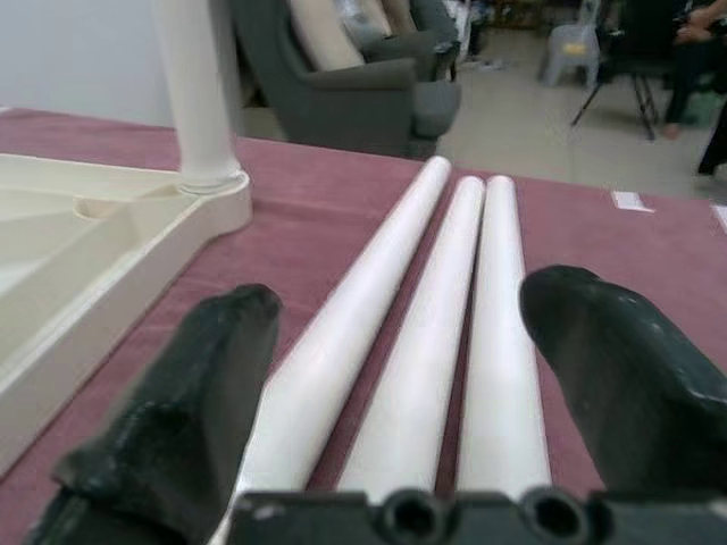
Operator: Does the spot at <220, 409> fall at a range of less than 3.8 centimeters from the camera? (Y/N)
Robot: N.
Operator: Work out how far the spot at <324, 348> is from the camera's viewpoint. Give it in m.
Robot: 0.21 meters.
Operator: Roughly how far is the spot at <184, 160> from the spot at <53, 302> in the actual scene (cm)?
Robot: 13 centimeters.
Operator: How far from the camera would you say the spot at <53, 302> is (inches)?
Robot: 11 inches.
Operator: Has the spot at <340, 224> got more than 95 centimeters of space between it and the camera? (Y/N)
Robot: N.
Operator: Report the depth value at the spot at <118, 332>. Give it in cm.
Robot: 26 centimeters.
